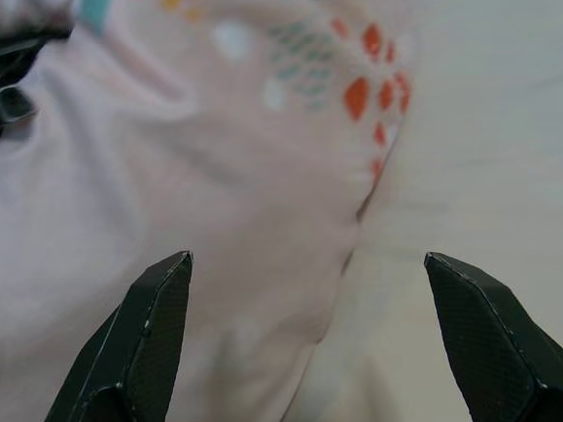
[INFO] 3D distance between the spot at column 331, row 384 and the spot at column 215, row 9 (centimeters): 22.8
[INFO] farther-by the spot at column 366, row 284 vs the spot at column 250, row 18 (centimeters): 5.4
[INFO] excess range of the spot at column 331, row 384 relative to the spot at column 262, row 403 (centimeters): 3.8
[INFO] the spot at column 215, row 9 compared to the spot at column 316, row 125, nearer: spot at column 215, row 9
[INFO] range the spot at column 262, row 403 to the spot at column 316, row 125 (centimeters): 16.3
